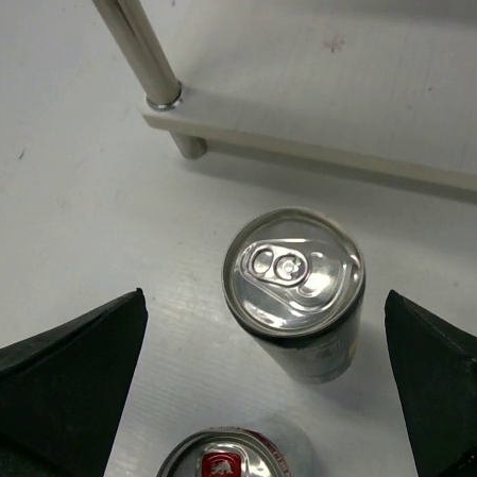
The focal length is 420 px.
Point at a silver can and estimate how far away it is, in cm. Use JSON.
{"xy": [292, 266], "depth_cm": 16.0}
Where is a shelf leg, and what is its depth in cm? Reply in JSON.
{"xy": [124, 16], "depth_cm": 23.7}
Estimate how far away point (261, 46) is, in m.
0.314
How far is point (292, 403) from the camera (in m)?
0.280
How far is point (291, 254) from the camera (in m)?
0.161
